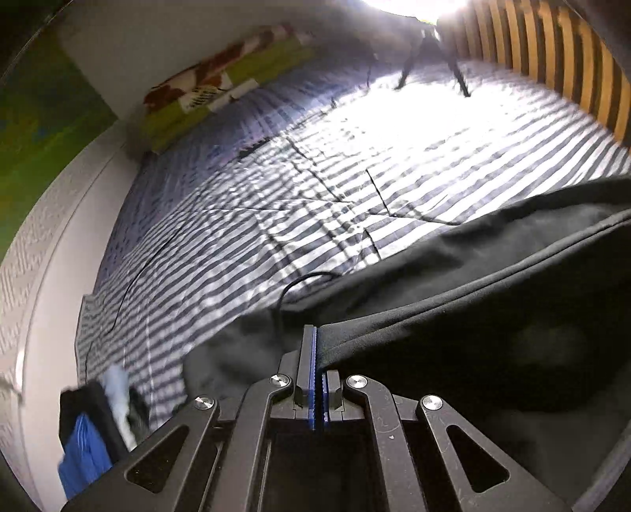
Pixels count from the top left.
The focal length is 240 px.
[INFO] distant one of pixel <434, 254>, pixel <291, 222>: pixel <291, 222>
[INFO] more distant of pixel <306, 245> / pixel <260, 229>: pixel <260, 229>
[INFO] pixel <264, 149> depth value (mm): 461
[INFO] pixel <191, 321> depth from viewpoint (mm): 312
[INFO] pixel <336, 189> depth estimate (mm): 316
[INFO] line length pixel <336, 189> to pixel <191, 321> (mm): 278
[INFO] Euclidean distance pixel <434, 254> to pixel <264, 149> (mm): 410
